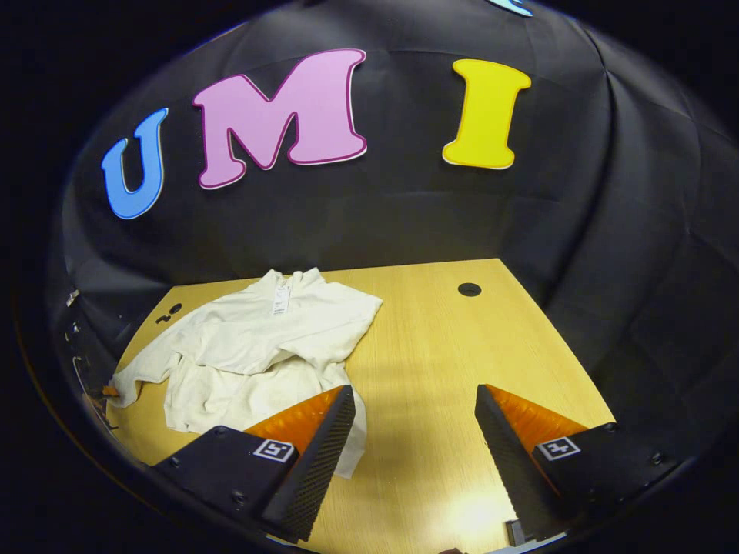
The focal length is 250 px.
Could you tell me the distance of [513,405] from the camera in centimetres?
9.6

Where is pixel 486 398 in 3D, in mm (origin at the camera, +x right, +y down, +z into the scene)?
(64, 79, 113)

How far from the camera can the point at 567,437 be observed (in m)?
0.051

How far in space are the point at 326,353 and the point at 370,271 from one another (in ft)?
1.121

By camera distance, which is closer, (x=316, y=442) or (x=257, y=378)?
(x=316, y=442)

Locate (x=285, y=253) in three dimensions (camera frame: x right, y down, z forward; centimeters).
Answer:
(-22.8, -7.2, 64.3)

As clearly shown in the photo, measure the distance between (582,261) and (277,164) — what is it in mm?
789

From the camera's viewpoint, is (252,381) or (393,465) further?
(252,381)

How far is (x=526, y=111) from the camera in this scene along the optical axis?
1.119 feet

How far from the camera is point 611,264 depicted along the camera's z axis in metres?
0.392

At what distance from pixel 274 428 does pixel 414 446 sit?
261 mm

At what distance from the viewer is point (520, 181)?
0.468 metres

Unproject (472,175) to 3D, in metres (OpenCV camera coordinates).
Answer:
(0.219, -0.259, 0.472)

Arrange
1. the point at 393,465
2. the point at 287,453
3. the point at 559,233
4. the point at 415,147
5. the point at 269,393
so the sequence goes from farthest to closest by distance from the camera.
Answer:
the point at 559,233 → the point at 415,147 → the point at 269,393 → the point at 393,465 → the point at 287,453

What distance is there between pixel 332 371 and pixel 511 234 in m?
0.580

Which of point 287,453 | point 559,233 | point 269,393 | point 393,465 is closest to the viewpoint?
point 287,453

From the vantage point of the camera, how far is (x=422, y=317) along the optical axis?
488 mm

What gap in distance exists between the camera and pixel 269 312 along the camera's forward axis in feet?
1.806

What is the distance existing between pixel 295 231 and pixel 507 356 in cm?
55.4

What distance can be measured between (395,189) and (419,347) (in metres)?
0.371

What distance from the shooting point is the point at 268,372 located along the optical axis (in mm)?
382

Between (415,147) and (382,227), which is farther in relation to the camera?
(382,227)

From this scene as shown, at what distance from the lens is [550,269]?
57.1 cm
